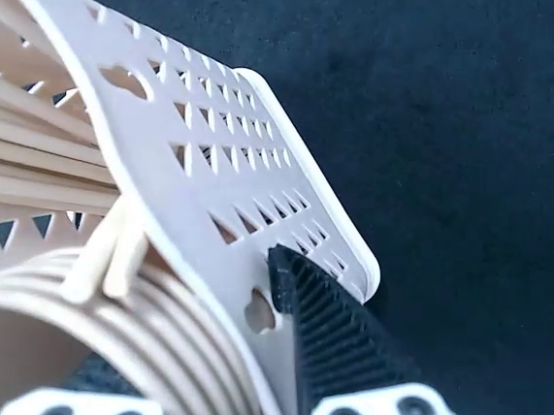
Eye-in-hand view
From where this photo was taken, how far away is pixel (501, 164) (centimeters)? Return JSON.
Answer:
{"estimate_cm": 21.6}
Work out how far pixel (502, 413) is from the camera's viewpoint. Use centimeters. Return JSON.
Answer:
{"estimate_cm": 22.2}
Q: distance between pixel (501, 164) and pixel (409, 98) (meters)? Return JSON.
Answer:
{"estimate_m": 0.054}
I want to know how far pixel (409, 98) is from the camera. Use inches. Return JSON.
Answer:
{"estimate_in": 8.7}
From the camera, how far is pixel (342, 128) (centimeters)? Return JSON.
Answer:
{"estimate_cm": 22.5}
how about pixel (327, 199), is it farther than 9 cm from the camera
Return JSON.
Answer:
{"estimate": true}
